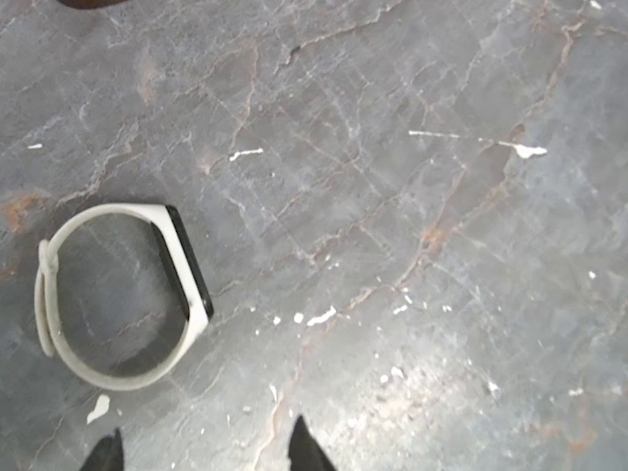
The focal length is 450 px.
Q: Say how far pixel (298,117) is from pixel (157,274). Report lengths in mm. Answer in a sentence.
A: The distance of pixel (298,117) from pixel (157,274) is about 92 mm.
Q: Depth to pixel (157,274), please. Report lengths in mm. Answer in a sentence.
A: Along the camera's viewing axis, pixel (157,274) is 179 mm out.
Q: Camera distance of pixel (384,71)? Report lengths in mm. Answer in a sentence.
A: From where the picture was taken, pixel (384,71) is about 220 mm away.
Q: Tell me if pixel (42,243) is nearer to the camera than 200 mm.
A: Yes
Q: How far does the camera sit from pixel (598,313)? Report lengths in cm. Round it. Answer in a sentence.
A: The camera is separated from pixel (598,313) by 24 cm.
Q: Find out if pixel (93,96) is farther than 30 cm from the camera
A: No
